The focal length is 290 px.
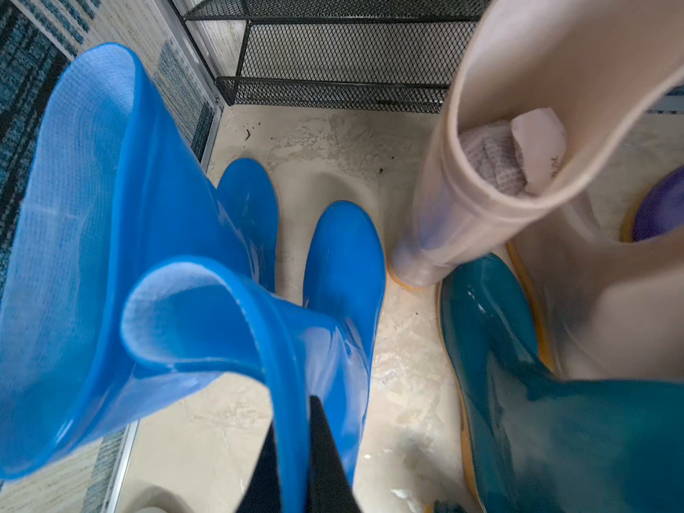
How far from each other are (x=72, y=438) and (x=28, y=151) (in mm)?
260

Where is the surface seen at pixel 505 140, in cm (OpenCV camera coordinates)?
(9.9, -6.8, 19.2)

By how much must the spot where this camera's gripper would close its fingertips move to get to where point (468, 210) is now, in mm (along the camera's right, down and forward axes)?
(59, -64, 18)

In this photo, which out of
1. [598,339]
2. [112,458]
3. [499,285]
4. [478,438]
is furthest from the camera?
[112,458]

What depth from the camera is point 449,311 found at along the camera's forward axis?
327 millimetres

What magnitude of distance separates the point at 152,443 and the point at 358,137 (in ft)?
1.494

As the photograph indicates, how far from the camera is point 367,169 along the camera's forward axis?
0.399m

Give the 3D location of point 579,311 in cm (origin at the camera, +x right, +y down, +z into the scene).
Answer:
(19.2, 4.1, 26.7)

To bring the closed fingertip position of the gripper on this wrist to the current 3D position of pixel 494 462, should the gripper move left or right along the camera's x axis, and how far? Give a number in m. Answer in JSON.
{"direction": "right", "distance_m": 0.139}

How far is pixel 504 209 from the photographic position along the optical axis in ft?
0.328

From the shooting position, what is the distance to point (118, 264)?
0.311ft

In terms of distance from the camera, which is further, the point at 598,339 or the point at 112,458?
the point at 112,458

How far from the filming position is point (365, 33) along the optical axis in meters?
0.357

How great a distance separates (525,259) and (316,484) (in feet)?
1.136

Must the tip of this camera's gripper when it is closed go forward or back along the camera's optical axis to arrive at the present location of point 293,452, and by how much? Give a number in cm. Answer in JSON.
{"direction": "back", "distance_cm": 3.0}

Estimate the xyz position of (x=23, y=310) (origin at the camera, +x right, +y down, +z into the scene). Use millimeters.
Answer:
(-123, 20, 95)

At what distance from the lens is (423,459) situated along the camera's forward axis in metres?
0.317

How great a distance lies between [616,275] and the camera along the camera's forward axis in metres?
0.230

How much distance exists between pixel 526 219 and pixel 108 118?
0.629 feet

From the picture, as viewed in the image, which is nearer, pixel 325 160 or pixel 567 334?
pixel 567 334

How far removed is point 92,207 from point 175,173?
4.2cm

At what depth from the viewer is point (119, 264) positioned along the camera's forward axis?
0.313ft

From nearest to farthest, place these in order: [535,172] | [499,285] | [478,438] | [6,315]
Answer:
[6,315]
[535,172]
[478,438]
[499,285]

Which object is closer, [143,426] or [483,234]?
[483,234]

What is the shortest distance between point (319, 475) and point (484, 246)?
120 mm

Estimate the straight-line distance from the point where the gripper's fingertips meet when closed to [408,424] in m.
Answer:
0.272

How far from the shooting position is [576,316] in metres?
0.272
